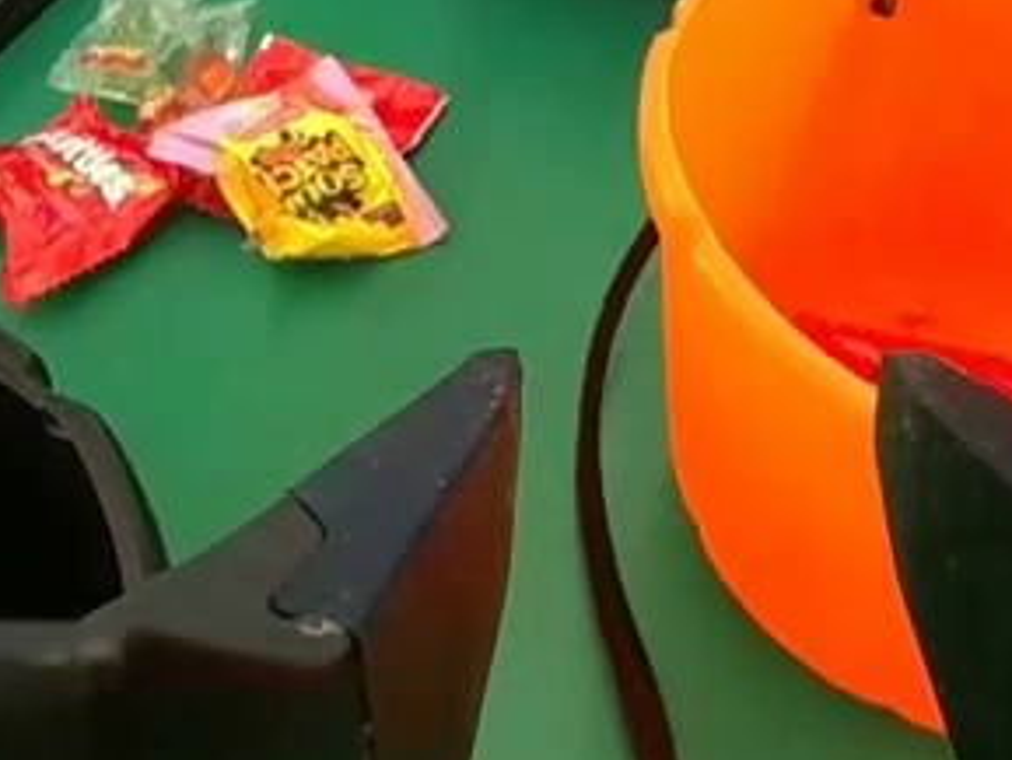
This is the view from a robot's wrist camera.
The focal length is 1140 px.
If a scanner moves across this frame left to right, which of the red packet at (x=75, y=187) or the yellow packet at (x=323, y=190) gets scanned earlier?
The red packet
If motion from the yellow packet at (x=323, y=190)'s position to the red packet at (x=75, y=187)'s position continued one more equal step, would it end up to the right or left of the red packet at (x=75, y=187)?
Left
